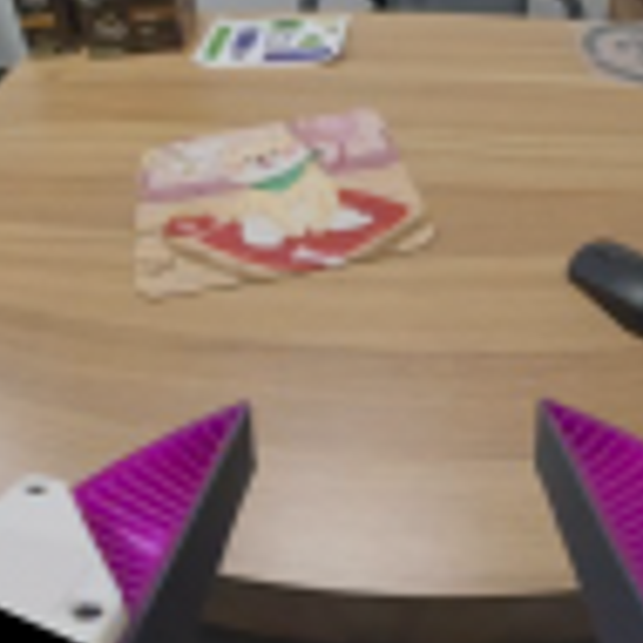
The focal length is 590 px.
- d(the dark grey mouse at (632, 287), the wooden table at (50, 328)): 47.0 centimetres
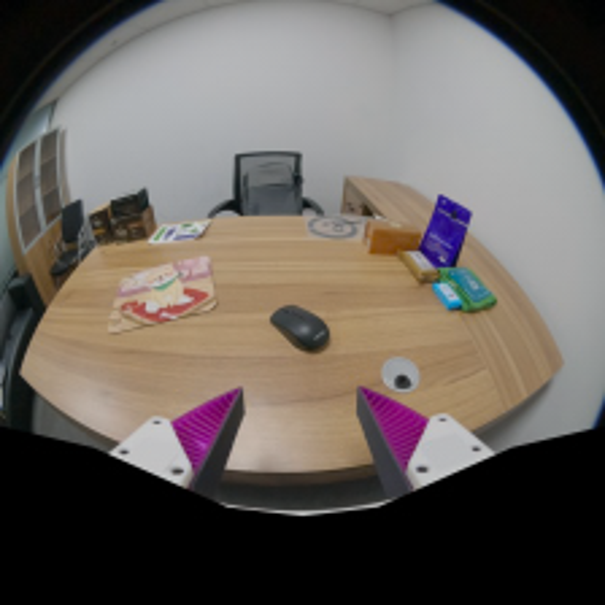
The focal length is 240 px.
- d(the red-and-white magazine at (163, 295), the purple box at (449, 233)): 72.7 centimetres
